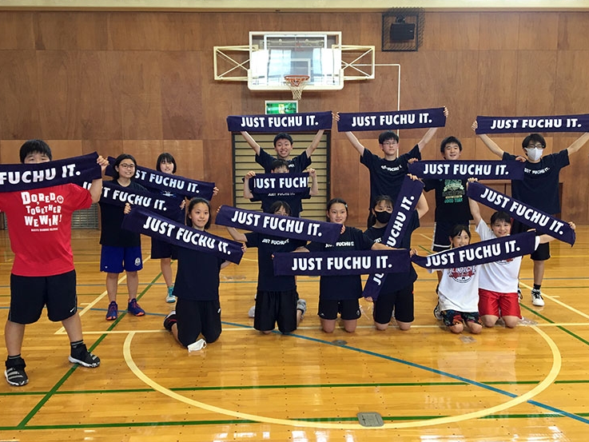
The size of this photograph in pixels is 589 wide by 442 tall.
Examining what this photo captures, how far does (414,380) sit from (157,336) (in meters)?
3.15

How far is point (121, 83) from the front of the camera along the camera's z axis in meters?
13.9

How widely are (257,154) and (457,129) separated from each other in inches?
363

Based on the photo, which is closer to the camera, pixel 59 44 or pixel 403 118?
pixel 403 118

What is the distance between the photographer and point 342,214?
18.4ft

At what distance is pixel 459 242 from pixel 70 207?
184 inches

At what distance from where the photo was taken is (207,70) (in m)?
14.1

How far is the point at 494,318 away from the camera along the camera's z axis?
6.09 metres

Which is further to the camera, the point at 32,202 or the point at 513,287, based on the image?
the point at 513,287

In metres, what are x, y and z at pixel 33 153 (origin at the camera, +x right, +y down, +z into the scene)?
(-2.55, -0.66, 4.46)

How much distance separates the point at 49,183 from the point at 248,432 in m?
2.93

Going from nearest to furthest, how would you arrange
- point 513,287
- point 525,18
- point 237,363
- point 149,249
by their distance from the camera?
point 237,363
point 513,287
point 149,249
point 525,18

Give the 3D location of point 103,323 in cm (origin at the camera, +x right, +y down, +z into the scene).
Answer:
(-261, 139, 628)

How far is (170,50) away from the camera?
1390 centimetres

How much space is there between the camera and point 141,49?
13.8 meters

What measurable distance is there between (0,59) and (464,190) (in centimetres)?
1383

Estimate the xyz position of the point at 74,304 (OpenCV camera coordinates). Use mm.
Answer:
(-2214, 845, 4630)

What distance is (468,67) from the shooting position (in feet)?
47.3

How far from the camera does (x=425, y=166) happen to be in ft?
21.6

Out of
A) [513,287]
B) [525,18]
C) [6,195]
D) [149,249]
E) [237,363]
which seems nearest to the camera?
[6,195]

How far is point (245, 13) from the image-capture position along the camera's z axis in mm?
13880

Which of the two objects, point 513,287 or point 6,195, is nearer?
point 6,195

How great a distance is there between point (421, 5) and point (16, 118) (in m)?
12.7
